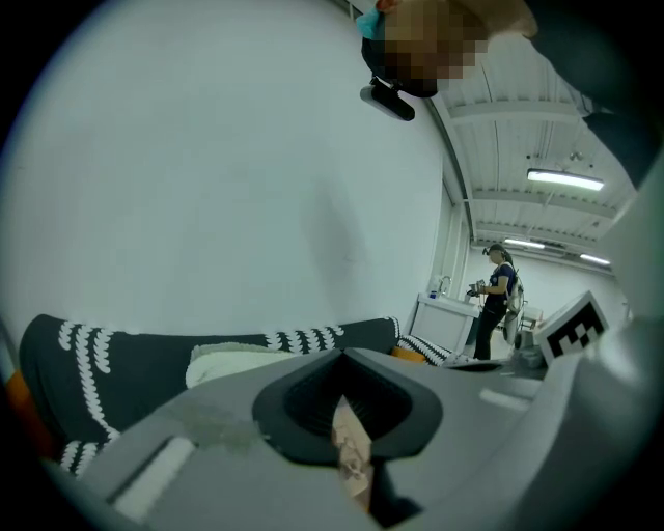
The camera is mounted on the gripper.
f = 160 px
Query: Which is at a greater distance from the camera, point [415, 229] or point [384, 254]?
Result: point [415, 229]
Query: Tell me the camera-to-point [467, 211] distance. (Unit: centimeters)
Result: 306.0 cm
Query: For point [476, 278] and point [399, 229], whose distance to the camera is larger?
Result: point [476, 278]
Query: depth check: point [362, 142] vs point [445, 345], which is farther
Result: point [445, 345]
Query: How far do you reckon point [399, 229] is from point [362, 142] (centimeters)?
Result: 51.2 cm
